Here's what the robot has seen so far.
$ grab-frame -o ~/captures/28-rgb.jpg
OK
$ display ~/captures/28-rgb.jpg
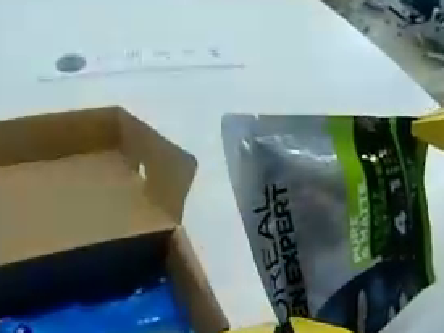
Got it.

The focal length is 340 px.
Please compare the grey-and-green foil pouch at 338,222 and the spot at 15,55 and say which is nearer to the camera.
The grey-and-green foil pouch at 338,222.
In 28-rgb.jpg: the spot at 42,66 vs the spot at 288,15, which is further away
The spot at 288,15.
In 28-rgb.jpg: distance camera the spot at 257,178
Approx. 11.6 cm.
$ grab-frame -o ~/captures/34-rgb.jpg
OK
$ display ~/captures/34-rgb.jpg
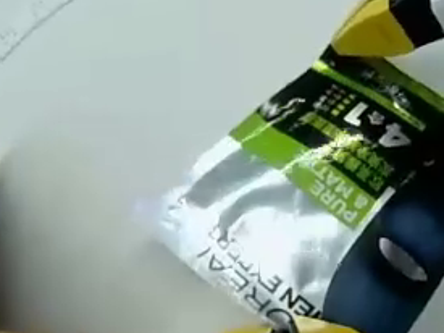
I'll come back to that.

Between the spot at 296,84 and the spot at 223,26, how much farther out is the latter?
Approx. 3.7 cm.
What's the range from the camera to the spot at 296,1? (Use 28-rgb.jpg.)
Approx. 79.9 cm.
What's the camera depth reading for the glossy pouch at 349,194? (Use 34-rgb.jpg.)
Approx. 14.1 cm.
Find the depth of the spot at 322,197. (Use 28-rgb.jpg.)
Approx. 13.2 cm.
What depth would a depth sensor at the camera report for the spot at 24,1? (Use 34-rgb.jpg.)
Approx. 32.2 cm.
